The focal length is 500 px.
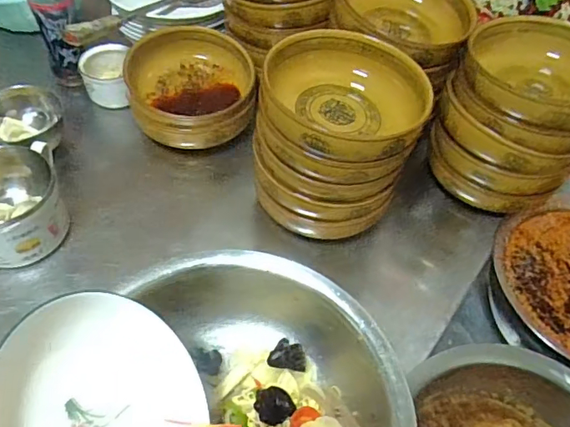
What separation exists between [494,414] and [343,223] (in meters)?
0.32

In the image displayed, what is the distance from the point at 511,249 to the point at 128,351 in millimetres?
562

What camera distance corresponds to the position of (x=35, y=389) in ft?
1.20

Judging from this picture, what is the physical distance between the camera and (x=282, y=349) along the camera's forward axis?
582mm

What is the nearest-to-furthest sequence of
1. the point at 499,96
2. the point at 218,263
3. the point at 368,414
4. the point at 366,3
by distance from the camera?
1. the point at 368,414
2. the point at 218,263
3. the point at 499,96
4. the point at 366,3

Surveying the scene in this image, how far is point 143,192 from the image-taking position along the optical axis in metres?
0.79

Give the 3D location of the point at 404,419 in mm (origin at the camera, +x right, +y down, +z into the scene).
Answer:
(111, 192, 472)

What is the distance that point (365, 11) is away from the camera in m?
0.76

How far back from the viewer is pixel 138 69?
2.640 ft

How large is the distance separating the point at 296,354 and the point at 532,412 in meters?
0.33

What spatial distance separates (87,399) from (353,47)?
1.656 feet

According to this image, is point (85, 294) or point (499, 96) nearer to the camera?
point (85, 294)

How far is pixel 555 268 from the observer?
0.73 metres

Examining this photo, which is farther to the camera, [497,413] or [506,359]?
[497,413]

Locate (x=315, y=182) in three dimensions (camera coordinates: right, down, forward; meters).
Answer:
(0.037, -0.037, 0.605)

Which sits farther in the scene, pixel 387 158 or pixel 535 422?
pixel 535 422

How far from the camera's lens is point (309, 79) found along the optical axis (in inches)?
25.24

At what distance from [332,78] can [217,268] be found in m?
0.28

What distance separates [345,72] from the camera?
641 millimetres

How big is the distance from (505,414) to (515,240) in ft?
0.81

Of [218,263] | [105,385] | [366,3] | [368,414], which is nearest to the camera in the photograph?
[105,385]

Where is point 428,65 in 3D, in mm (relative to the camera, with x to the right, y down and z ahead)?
(187, -193, 663)

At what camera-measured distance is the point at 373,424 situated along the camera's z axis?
1.660 ft
